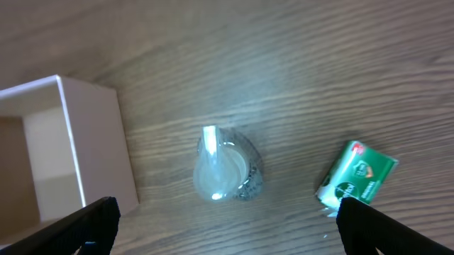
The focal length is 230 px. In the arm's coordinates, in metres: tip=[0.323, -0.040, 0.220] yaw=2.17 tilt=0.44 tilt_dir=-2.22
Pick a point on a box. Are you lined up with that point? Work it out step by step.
Box: pixel (65, 165)
Spot straight below the gripper: (243, 164)
Offset right in the picture ~ -0.300 m
Offset up in the picture ~ -0.034 m
Picture right, in the arm's axes = (cos(yaw), sin(yaw)) = (cos(2.17), sin(2.17)) = (-0.564, 0.826)
Picture up, in the arm's axes = (-sin(yaw), cos(yaw)) = (-0.826, -0.564)
Move = offset right * picture right + offset up * picture up = -0.300 * (-0.564, 0.826) + (-0.034) * (-0.826, -0.564) = (0.197, -0.229) m
Target = tip + move = (0.323, -0.040) + (0.197, -0.229) = (0.520, -0.269) m
Length of the move = sqrt(0.197**2 + (-0.229)**2) = 0.302 m
Lined up (within 0.02 m)? 0.302 >= 0.02, so no
